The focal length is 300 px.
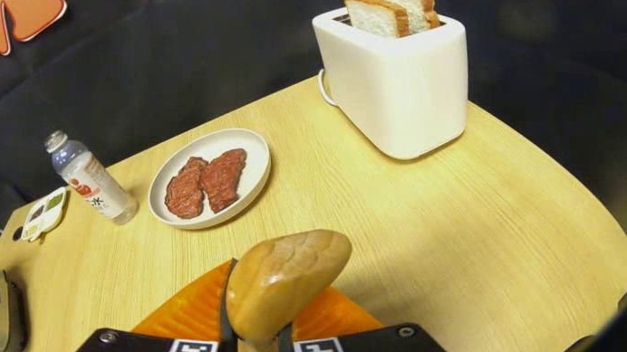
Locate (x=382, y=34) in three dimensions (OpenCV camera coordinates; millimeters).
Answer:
(87, -175, 290)

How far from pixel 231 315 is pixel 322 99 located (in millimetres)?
494

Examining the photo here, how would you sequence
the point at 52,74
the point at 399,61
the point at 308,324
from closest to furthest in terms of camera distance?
the point at 308,324 < the point at 399,61 < the point at 52,74

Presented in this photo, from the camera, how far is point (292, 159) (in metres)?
0.434

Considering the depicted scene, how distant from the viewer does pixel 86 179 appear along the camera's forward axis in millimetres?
338

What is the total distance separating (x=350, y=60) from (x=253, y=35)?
307 millimetres

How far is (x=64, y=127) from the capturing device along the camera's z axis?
507mm

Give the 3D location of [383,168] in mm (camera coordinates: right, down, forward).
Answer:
(92, -8, 373)

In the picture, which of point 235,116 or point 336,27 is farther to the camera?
point 235,116

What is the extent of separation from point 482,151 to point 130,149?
2.400 ft

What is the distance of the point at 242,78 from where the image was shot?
58.2cm

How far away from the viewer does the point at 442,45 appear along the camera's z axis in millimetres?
253

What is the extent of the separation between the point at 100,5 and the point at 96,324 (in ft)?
2.100

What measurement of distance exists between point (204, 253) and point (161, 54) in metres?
0.451

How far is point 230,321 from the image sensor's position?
9.2 cm

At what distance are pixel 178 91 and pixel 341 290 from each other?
54.2cm

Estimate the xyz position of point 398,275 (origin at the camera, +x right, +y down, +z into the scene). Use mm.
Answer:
(87, 112, 265)

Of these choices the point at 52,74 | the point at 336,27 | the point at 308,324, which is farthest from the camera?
the point at 52,74

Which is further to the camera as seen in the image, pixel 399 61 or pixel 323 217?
pixel 323 217

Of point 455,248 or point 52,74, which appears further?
point 52,74

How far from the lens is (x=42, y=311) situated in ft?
0.912

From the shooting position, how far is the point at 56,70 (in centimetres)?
40.4

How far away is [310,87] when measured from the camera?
58.3cm
